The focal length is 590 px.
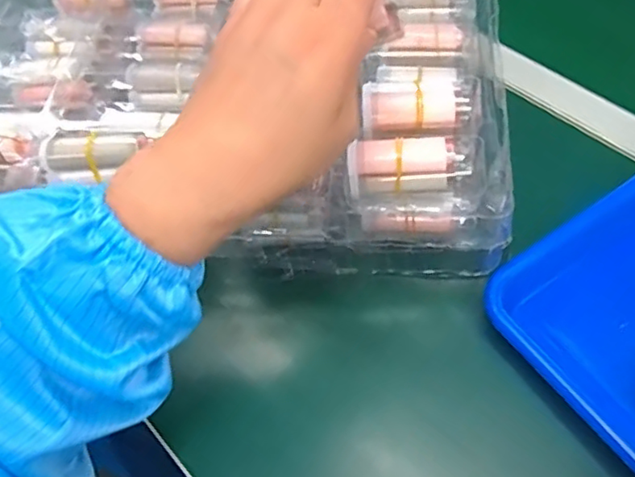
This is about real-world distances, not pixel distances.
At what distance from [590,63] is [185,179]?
5.899 ft

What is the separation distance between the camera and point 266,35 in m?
0.259

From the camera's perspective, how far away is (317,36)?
25.1 centimetres

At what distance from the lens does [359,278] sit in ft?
1.418

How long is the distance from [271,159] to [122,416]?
15.9cm

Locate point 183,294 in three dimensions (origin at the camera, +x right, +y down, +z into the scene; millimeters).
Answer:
(-63, 27, 282)

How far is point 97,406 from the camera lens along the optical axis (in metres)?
0.295

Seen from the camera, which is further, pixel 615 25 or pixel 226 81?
pixel 615 25

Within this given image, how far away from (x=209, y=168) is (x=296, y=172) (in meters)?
0.039

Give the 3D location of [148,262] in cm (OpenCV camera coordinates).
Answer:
(-7.4, 1.0, 26.3)

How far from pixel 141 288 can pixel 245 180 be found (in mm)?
66

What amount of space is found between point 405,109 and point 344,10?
0.128 meters

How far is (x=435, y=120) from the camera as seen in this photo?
37.5cm

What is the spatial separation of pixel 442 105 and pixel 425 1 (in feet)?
0.553

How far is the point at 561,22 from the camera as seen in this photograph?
172.9 centimetres

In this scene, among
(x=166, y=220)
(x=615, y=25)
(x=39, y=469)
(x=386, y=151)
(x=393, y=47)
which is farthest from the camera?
(x=615, y=25)

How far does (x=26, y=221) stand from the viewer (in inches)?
10.88

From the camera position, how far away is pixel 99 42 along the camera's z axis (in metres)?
0.517

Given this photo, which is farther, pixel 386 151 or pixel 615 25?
pixel 615 25

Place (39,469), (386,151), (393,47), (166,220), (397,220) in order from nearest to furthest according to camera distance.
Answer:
(166,220)
(39,469)
(386,151)
(397,220)
(393,47)

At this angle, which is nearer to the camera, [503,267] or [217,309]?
[503,267]

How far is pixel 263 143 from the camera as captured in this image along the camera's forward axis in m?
0.257

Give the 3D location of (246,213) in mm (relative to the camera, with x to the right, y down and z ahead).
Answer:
(-32, -12, 270)
